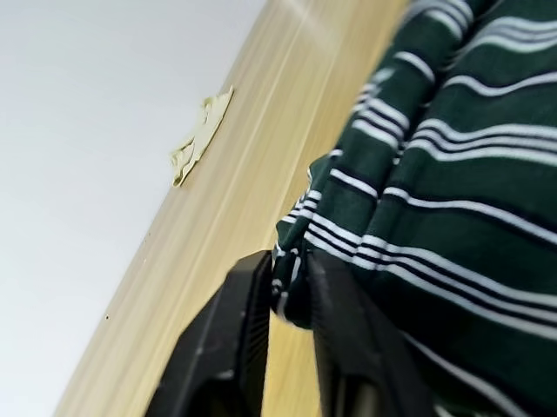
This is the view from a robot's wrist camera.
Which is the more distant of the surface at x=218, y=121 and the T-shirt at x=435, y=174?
The surface at x=218, y=121.

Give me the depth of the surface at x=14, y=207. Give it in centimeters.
48.6 cm.

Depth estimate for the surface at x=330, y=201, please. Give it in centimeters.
9.9 cm.

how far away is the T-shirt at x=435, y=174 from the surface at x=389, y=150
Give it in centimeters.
2.2 cm.

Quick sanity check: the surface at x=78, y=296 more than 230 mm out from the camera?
Yes.

